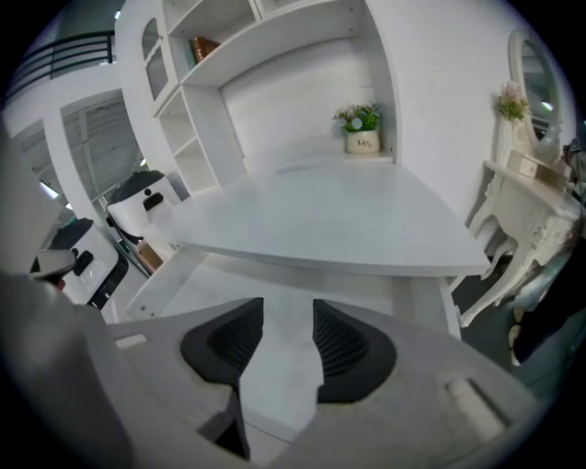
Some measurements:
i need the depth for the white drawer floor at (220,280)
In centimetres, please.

31.0 centimetres.

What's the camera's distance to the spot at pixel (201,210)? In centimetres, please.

38.2 centimetres.

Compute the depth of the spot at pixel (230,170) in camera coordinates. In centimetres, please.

62.8 centimetres.

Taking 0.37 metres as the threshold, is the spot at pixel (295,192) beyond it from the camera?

Nope.

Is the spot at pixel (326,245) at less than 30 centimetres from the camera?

Yep.

